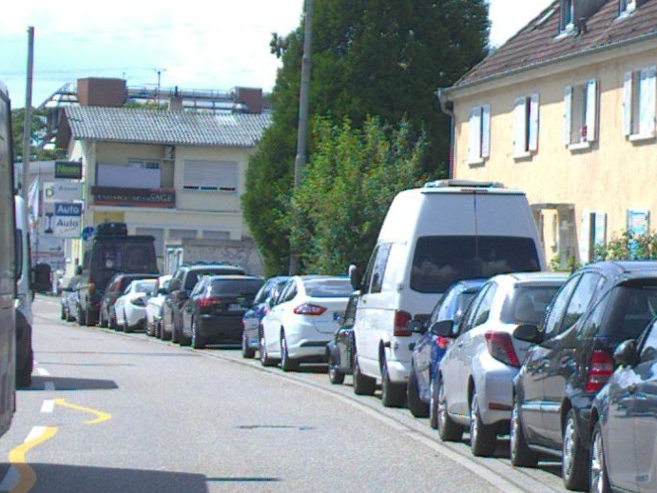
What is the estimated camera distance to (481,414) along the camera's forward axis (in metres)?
28.2

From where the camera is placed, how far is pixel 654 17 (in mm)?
71205

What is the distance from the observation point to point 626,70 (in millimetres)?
70864

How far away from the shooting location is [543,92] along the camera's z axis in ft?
260

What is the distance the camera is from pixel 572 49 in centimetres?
7813
